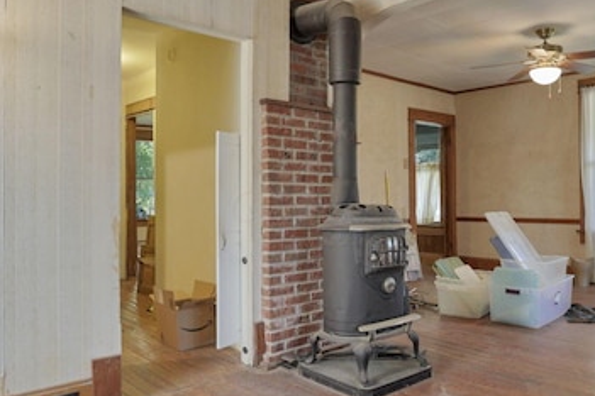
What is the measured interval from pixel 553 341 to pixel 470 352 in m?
0.81

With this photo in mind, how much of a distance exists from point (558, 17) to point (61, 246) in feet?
14.7

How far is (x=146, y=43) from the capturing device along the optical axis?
18.1 ft

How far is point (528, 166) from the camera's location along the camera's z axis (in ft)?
23.5

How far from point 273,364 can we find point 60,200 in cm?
169

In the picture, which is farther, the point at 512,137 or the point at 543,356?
the point at 512,137

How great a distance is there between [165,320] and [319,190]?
1.62 meters

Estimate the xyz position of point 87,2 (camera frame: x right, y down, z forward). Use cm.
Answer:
(-110, -103, 287)

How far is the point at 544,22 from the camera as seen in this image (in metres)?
4.77

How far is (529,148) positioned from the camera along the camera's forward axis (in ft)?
23.4

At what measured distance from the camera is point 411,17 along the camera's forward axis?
4.73 metres

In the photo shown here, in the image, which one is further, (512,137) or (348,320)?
(512,137)

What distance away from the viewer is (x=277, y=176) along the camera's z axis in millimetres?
3566

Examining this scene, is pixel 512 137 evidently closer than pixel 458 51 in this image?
No

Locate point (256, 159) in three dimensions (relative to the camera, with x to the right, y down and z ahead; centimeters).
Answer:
(-26, -25, 353)

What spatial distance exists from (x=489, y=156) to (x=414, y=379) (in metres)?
5.28

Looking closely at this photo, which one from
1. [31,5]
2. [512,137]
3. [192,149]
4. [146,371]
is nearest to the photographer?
[31,5]

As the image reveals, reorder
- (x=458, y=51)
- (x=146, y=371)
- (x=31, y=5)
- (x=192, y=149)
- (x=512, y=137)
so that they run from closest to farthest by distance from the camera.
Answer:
(x=31, y=5)
(x=146, y=371)
(x=192, y=149)
(x=458, y=51)
(x=512, y=137)

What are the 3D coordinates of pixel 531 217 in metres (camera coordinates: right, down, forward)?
(3.33, 0.28, 7.10)

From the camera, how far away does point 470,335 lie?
4171 mm

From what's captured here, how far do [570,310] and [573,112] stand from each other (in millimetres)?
3037

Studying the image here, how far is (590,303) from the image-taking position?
5244 mm

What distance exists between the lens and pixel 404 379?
10.1 ft
